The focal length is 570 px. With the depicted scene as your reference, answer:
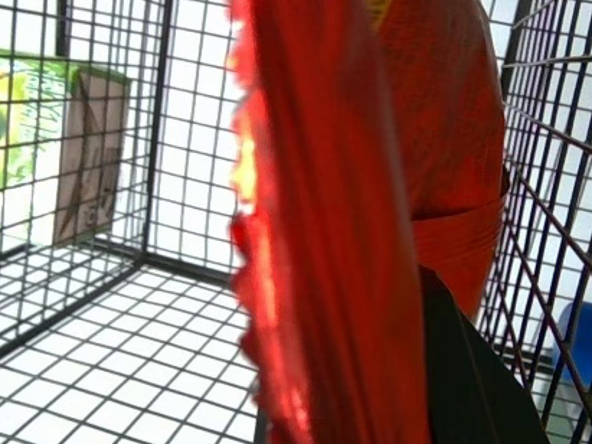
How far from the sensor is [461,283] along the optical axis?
0.401ft

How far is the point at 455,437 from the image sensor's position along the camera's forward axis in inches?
2.52

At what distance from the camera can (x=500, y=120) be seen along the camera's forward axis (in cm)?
11.8

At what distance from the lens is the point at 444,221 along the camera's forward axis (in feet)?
0.380

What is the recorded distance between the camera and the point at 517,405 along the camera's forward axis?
0.229 ft

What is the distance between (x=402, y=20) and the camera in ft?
0.295

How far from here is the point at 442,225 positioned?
116 mm

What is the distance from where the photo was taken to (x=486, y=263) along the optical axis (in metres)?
0.128
